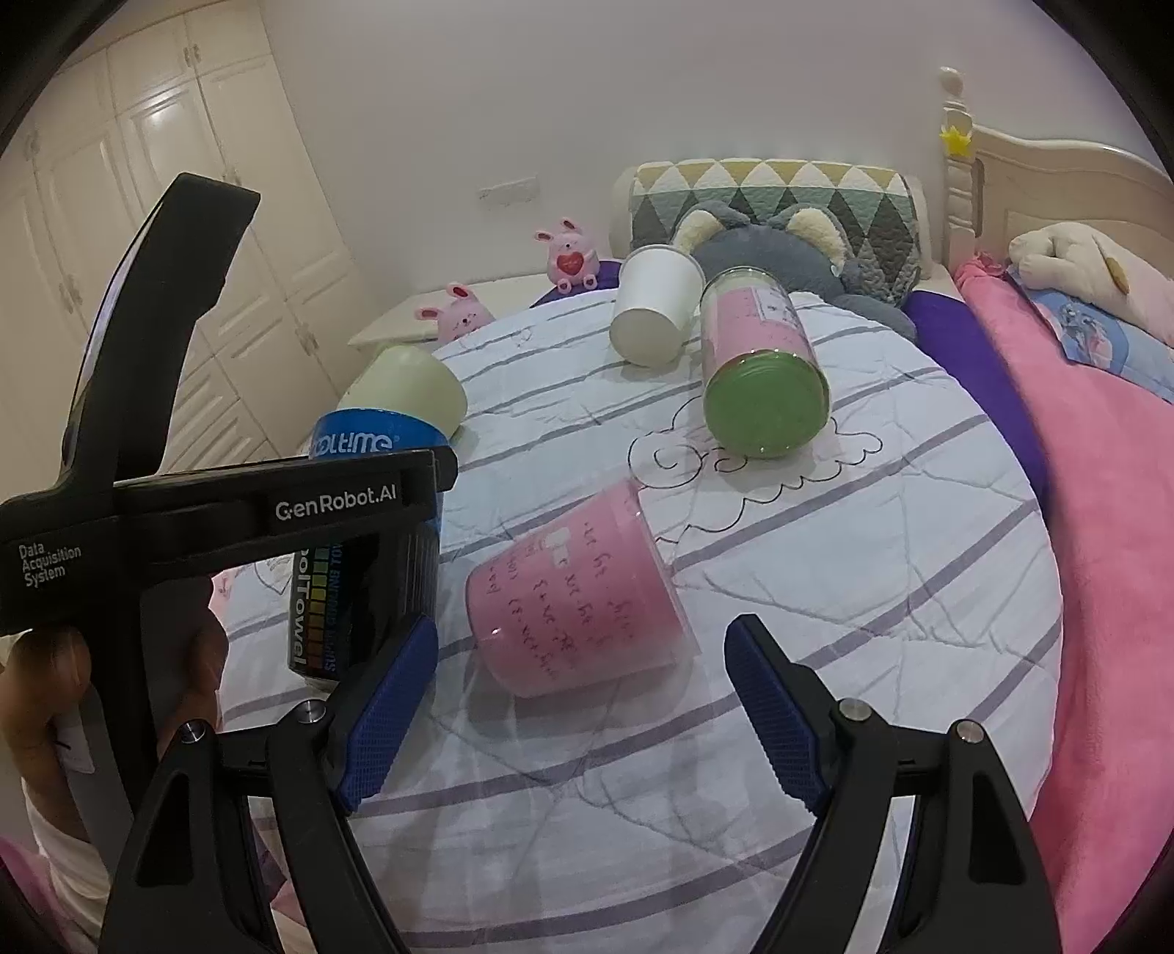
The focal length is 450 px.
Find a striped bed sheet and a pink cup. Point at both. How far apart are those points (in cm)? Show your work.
Striped bed sheet: at (844, 587), depth: about 16.2 cm
Pink cup: at (579, 595), depth: about 13.5 cm
Gap in the image plane: about 11.0 cm
Depth gap = 16.2 - 13.5 = 2.7 cm
Straight-line distance = sqrt(gap in the image plane^2 + depth gap^2) = sqrt(11.0^2 + 2.7^2) = 11.3 cm
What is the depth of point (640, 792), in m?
0.13
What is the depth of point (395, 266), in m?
1.60
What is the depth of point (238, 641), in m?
0.22
